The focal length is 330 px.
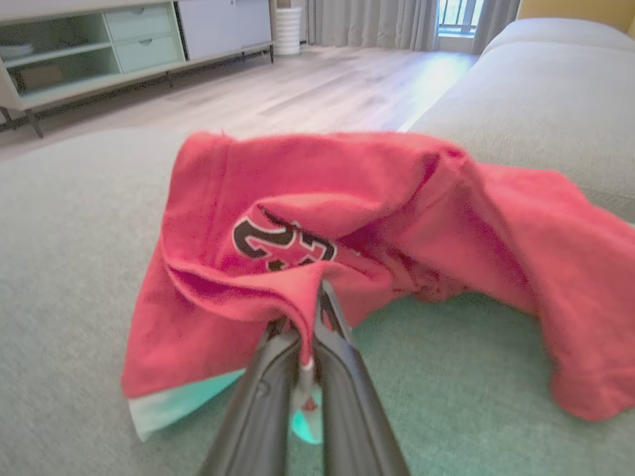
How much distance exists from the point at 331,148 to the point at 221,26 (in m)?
2.612

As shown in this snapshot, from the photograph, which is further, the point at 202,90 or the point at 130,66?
the point at 202,90

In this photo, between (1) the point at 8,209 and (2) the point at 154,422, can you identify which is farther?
(1) the point at 8,209

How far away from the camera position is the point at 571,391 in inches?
4.70

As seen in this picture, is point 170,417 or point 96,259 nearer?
point 170,417

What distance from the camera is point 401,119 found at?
1621 mm

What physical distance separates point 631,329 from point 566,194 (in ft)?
0.284

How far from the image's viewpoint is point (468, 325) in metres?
0.158

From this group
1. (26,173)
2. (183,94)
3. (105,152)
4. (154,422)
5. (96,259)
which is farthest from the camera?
(183,94)

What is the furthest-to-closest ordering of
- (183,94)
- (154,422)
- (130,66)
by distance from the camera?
(183,94)
(130,66)
(154,422)

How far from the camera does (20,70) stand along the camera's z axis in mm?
1557

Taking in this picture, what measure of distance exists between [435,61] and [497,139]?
274.2 centimetres

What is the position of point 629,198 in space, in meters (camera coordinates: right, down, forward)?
(0.346, -0.044, 0.366)

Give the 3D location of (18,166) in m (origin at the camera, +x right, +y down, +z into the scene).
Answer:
(-0.341, -0.082, 0.355)

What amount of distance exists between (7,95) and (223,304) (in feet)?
6.548

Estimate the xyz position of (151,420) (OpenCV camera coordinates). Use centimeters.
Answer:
(-6.0, 6.6, 11.0)

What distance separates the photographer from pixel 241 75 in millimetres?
2473

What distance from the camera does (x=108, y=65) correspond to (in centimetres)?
179.0

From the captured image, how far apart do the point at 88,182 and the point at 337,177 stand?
295 mm

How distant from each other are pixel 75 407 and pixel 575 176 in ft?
1.668

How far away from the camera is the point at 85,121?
1.725 meters

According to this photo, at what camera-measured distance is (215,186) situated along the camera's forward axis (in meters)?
0.124

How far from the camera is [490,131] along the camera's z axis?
464mm
